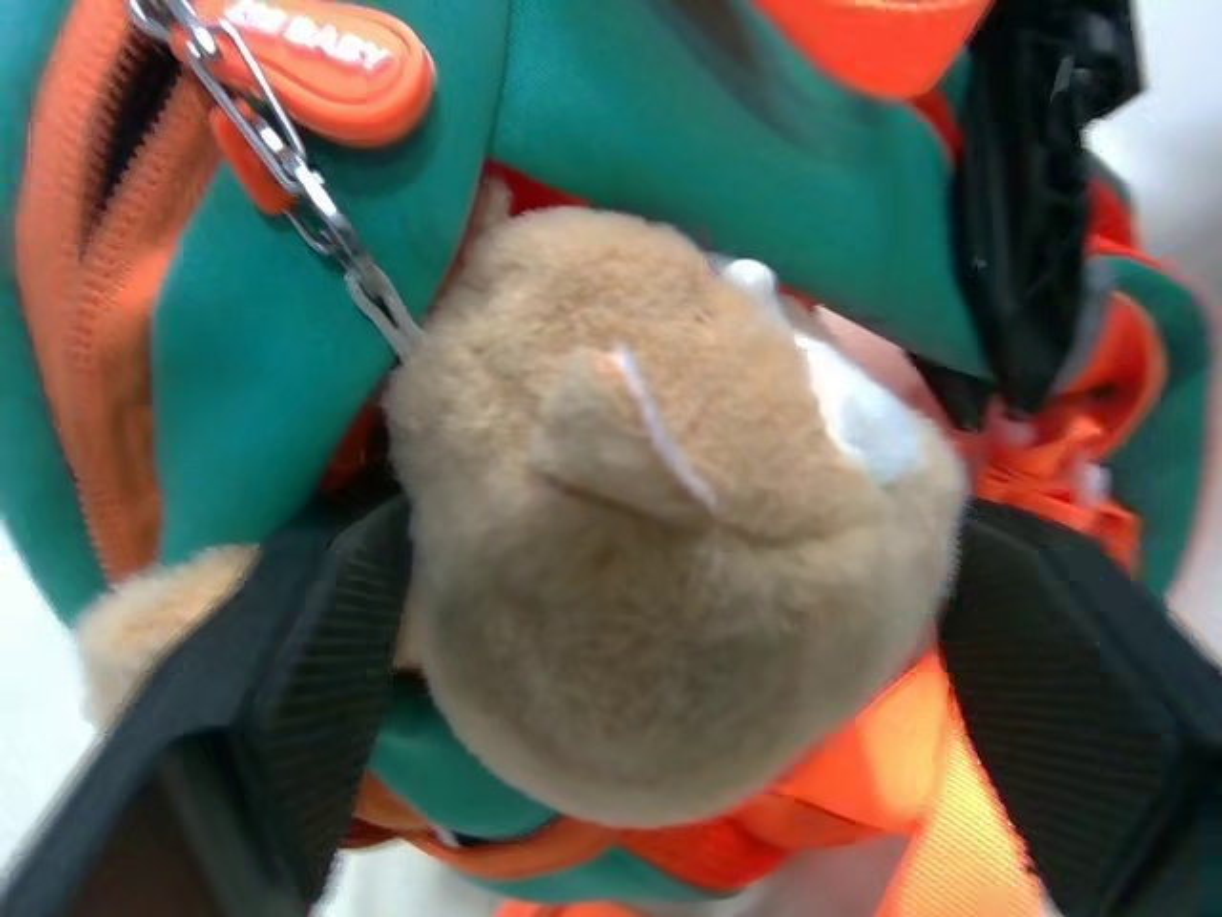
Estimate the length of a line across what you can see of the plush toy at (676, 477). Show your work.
Real size ≈ 6.7 cm
Edges: (518, 790), (776, 283)
Size in pixels = √((776 - 518)² + (790 - 283)²) = 569 px
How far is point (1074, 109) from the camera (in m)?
0.125
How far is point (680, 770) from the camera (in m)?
0.081
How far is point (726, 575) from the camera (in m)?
0.075
